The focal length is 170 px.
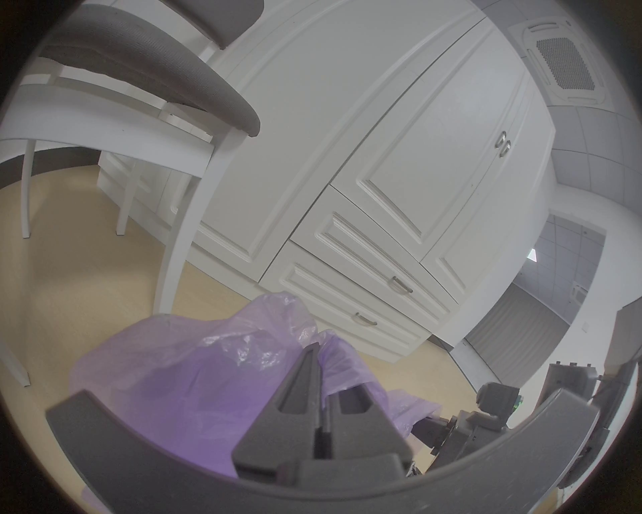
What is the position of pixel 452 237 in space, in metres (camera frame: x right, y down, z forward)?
(0.468, -0.072, 0.523)

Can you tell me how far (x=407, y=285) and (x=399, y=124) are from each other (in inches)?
20.05

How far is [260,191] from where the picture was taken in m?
0.420

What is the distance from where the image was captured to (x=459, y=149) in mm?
403

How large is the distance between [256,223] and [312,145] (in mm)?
249

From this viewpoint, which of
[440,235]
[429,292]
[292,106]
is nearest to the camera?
[292,106]

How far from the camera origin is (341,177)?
1.393 ft

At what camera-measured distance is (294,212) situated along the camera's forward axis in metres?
0.449

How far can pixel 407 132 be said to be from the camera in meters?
0.384

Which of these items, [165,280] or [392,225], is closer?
[165,280]

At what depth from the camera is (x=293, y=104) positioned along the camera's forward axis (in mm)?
340

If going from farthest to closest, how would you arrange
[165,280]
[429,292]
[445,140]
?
[429,292], [445,140], [165,280]

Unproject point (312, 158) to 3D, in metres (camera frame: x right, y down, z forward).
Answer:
(-0.022, -0.250, 0.399)

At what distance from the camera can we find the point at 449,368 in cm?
128.0

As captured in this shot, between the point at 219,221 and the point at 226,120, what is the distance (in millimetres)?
373

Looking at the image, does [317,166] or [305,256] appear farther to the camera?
[305,256]

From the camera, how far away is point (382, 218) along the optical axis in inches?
18.73

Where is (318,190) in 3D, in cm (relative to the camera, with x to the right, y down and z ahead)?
(-0.7, -17.5, 43.2)

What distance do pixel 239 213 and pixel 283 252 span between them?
0.163 meters

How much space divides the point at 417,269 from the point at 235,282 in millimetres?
614

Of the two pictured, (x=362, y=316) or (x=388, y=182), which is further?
(x=362, y=316)

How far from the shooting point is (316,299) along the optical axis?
0.567 meters

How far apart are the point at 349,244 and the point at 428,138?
15.65 inches
